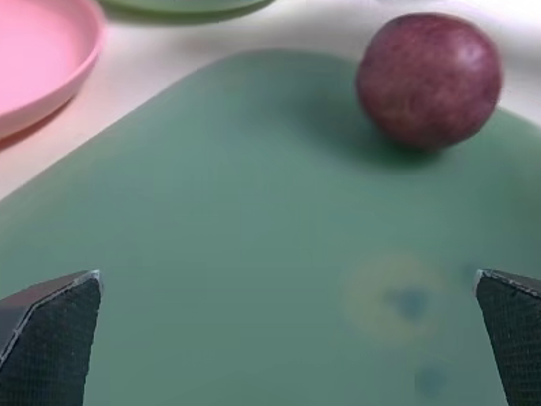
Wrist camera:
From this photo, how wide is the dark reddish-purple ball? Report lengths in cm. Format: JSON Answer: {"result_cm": 6.1}
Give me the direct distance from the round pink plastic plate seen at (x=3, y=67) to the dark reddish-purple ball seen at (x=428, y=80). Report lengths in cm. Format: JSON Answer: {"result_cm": 22.1}
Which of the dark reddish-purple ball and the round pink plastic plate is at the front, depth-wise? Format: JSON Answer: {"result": "dark reddish-purple ball"}
